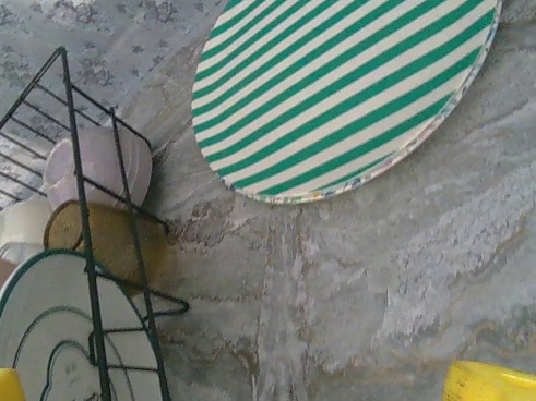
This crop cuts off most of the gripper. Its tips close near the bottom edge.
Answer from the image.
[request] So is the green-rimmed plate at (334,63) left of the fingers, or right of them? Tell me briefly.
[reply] Easy: right.
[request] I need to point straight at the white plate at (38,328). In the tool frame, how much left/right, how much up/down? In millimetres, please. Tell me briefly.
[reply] Shift 107 mm to the left and 82 mm down.
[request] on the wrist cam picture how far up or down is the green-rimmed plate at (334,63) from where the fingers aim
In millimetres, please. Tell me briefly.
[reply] You need 46 mm up.
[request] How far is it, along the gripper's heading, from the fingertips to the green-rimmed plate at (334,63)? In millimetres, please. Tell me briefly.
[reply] About 267 mm.
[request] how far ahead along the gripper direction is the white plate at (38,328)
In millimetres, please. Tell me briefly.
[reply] Approx. 121 mm.
